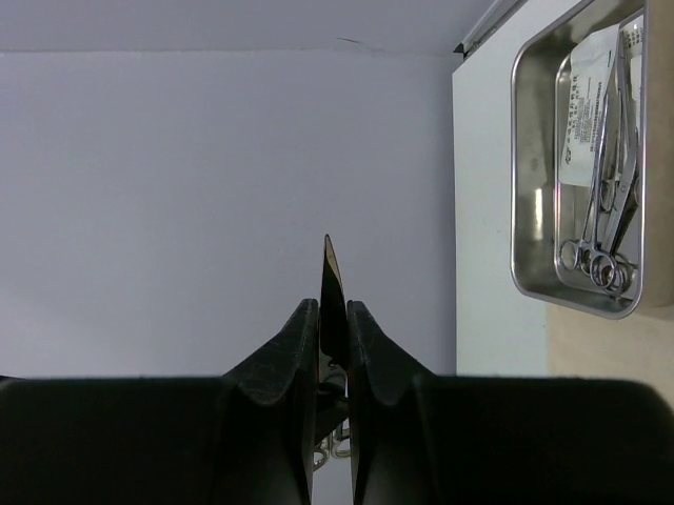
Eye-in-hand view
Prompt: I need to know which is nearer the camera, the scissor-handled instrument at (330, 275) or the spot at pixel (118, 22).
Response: the scissor-handled instrument at (330, 275)

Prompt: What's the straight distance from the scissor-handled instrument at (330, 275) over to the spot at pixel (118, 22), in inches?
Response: 23.6 inches

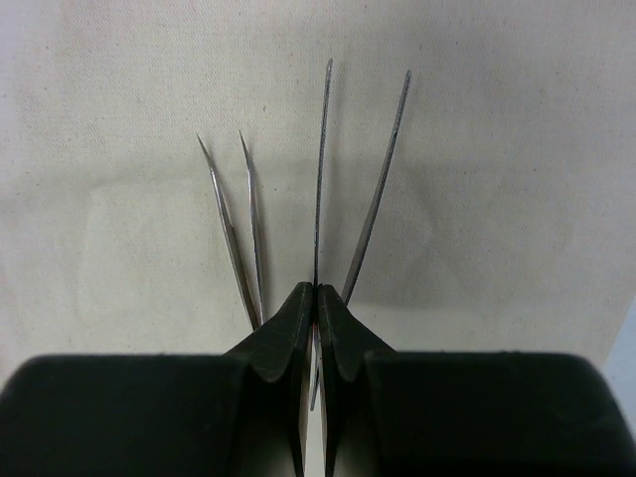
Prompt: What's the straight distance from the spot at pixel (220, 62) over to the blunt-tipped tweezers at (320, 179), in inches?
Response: 2.0 inches

